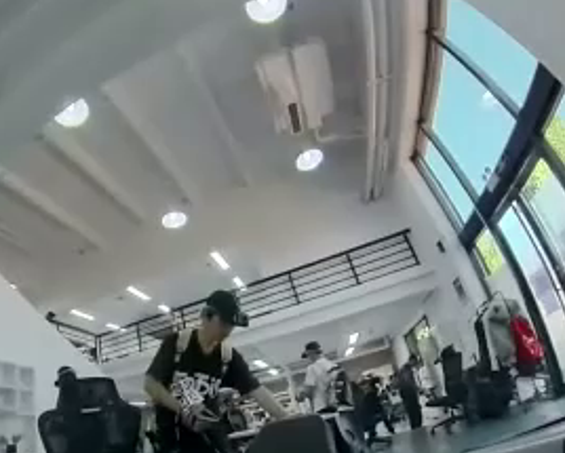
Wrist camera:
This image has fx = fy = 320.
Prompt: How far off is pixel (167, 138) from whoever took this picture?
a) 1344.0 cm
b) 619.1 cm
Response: b

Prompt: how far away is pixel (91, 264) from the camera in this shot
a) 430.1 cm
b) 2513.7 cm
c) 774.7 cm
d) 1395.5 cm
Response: c

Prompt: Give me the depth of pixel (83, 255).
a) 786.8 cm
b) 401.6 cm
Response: a

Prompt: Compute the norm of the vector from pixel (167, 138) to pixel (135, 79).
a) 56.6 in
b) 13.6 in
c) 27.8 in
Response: a

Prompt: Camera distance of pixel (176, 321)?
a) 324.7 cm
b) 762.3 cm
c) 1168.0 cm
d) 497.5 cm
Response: b

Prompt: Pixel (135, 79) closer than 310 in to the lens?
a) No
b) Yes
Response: b

